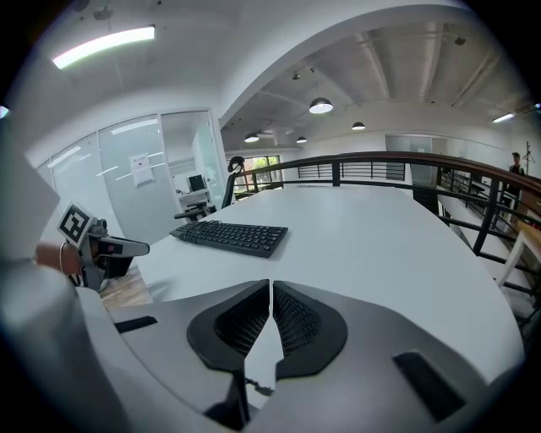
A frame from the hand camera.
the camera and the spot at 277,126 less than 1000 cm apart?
yes
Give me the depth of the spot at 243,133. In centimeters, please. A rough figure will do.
The spot at 243,133 sits about 454 cm away.
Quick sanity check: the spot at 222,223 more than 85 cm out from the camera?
no
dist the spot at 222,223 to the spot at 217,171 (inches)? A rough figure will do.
I get 90 in.
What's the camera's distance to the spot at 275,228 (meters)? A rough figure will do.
0.34 m from the camera.
